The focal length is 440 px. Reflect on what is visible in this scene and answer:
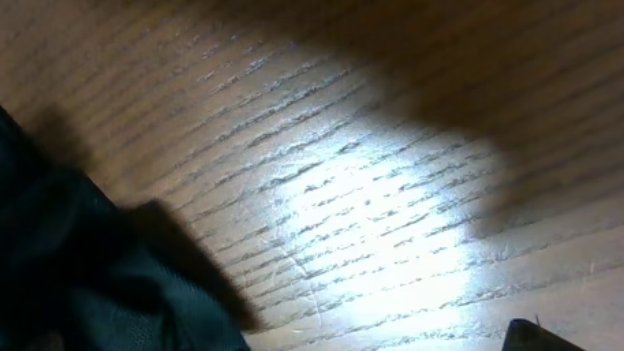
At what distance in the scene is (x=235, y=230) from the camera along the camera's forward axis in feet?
0.40

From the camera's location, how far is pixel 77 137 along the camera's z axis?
114mm

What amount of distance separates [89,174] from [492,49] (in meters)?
0.10

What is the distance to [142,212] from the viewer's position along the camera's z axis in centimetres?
12.2

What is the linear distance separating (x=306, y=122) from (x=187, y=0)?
3.8 centimetres

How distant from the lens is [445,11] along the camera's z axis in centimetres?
9.3

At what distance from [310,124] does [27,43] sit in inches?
2.83

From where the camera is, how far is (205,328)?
0.404 feet

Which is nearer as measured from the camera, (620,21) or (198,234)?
(620,21)

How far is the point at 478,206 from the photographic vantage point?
111 mm

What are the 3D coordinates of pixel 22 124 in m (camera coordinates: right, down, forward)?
(-0.078, -0.014, 0.114)

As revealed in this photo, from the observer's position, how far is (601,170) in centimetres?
10.4

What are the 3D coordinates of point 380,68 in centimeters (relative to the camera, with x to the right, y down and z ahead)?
(1.5, -2.3, 9.9)

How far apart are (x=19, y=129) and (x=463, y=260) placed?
0.407 feet

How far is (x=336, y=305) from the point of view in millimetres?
129

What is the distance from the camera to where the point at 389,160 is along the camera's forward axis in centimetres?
10.8

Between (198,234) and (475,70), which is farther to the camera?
(198,234)

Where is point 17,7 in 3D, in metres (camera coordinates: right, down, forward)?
(-0.069, -0.040, 0.101)

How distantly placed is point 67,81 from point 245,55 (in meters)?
0.05

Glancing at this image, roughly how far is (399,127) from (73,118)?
8.3 cm

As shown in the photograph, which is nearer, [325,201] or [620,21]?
[620,21]
